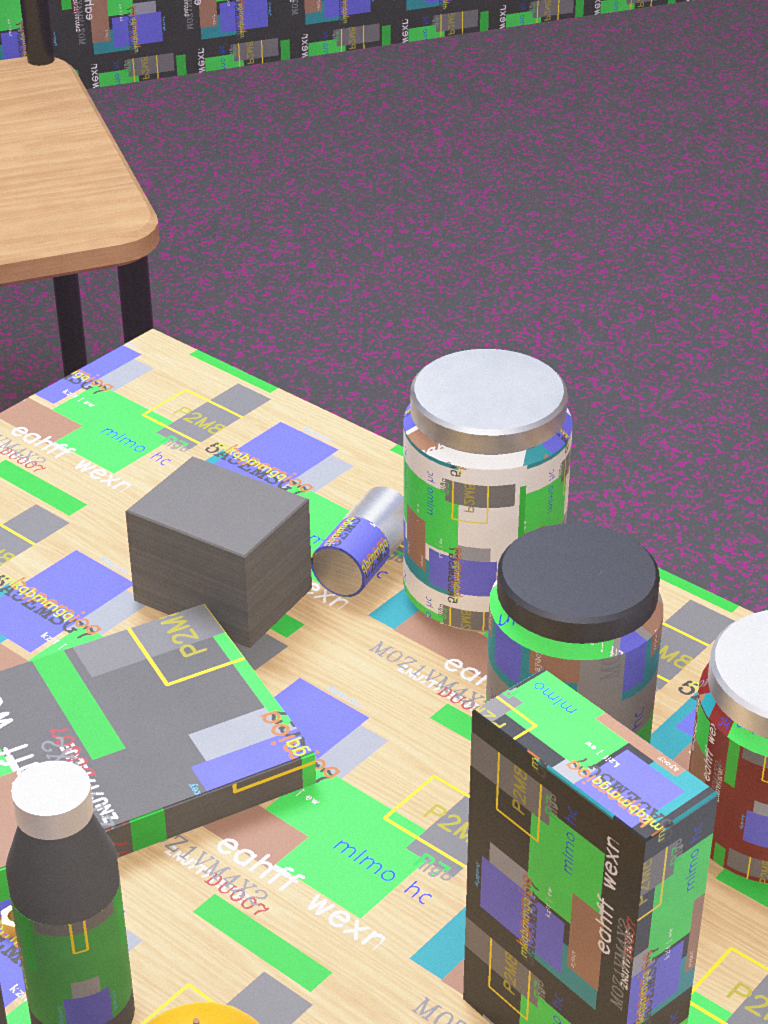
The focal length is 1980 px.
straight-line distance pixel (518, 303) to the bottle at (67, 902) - 184.2 centimeters.
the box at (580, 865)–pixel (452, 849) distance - 19.2 centimeters.
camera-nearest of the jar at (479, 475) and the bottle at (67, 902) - The bottle.
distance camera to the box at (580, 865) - 72.9 centimeters.
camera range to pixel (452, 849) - 91.5 centimeters.
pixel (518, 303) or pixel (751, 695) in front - Pixel (751, 695).
